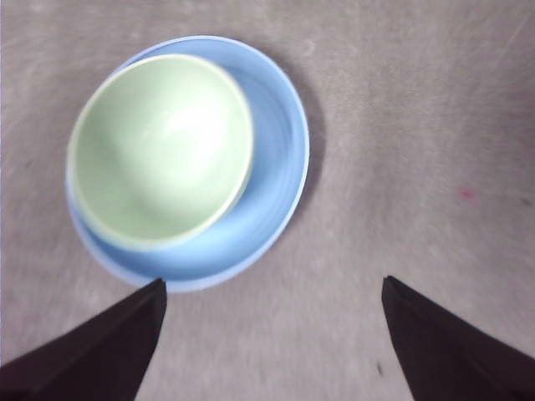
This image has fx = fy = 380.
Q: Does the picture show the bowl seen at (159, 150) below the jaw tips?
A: No.
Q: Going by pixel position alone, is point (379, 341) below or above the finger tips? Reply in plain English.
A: In the photo, point (379, 341) is below the finger tips.
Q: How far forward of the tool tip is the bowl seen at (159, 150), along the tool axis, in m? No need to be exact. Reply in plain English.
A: The bowl seen at (159, 150) lies ahead of the gripper tips, along the gripper axis, by 0.21 m.
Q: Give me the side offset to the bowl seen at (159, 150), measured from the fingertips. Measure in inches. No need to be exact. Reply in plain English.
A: To be in line with the bowl seen at (159, 150), the fingertips should slide 4 in left.
